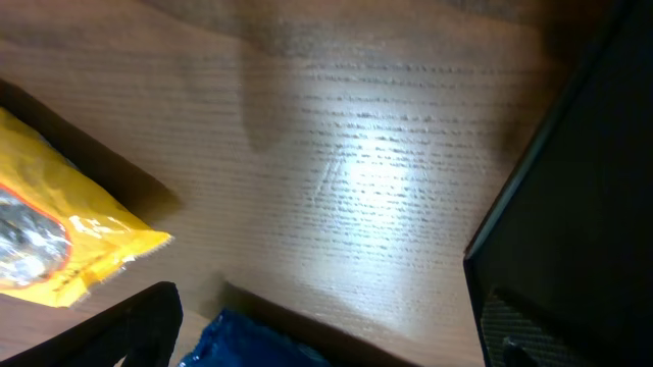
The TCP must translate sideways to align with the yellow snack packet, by 9.9 cm to the left.
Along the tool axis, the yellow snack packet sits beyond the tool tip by 3.6 cm.
